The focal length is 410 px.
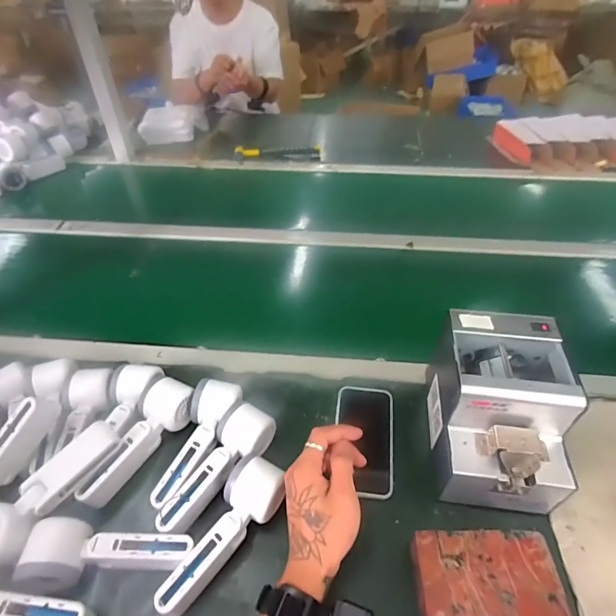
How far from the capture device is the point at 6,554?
0.40 metres

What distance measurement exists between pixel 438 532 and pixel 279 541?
167 millimetres

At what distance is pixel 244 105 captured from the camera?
1508 mm

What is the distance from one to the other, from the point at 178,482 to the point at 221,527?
75 mm

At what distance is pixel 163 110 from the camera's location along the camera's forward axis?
1.21 metres

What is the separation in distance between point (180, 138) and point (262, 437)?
39.90 inches

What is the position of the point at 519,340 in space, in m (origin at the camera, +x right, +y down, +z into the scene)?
(0.247, 0.038, 0.480)

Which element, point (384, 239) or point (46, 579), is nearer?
point (46, 579)

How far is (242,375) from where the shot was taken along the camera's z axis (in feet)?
1.91

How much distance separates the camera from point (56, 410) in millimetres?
511

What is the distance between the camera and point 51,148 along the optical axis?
108.0 cm

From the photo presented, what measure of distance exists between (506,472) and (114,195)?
127.4 cm

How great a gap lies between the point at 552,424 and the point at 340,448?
0.24 meters

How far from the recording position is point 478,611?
0.37 metres

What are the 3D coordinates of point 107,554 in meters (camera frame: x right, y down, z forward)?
(-0.195, 0.239, 0.398)

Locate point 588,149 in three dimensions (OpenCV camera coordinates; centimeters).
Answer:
(73.6, -41.7, 107.6)

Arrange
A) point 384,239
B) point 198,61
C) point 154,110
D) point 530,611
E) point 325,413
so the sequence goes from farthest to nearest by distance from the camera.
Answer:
point 198,61, point 154,110, point 384,239, point 325,413, point 530,611

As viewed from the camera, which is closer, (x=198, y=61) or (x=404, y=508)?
(x=404, y=508)

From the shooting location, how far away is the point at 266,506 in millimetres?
436

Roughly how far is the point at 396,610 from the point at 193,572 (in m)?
0.20

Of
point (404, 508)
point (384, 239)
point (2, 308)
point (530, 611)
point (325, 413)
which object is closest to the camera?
point (530, 611)

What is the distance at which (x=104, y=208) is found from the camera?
1.25 meters

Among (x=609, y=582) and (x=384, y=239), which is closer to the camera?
(x=609, y=582)
